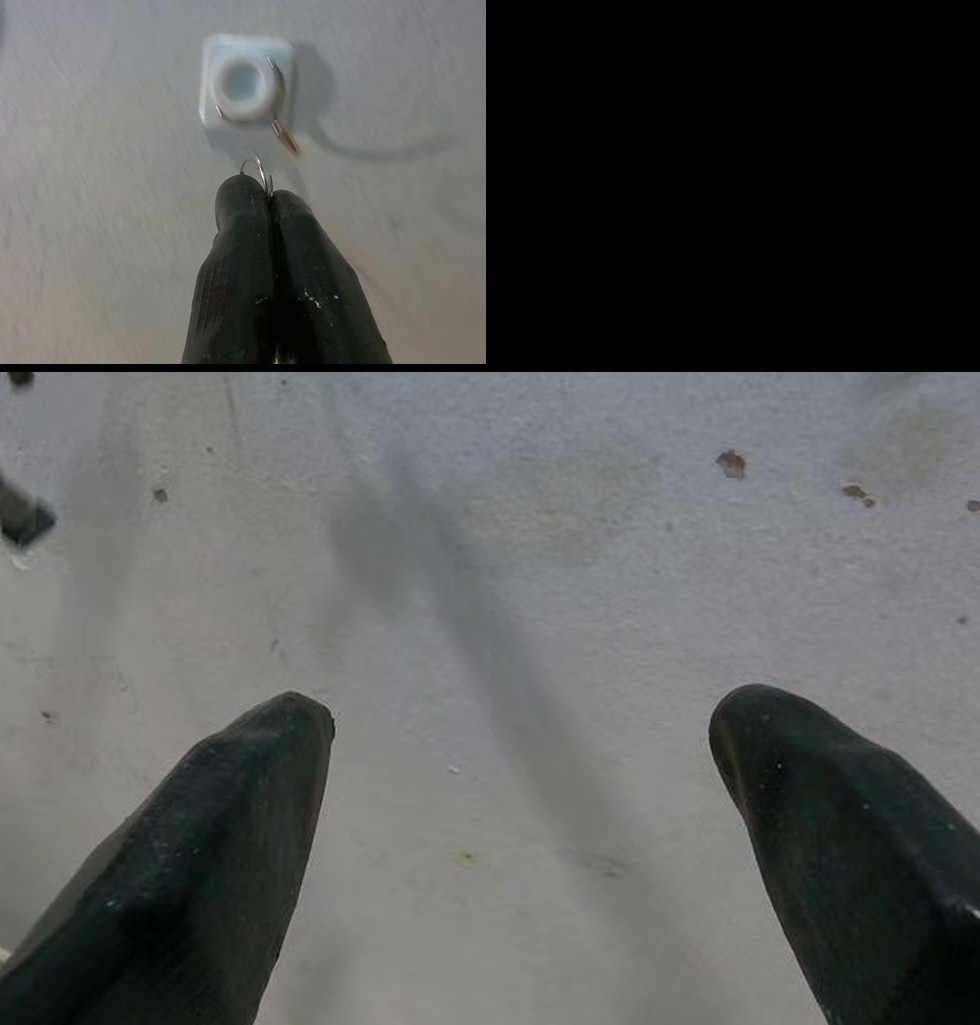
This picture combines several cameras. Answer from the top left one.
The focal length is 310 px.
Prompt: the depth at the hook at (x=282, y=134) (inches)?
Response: 5.9in.

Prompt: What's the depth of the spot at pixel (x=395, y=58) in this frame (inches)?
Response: 5.3in.

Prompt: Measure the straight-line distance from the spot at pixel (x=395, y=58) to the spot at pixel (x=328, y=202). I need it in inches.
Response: 2.8in.

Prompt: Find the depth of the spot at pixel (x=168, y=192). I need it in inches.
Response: 6.7in.

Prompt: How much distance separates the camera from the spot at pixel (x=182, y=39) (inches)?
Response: 6.0in.

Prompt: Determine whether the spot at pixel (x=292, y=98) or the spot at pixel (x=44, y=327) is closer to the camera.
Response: The spot at pixel (x=292, y=98).

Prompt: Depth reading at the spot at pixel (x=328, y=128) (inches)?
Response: 5.8in.

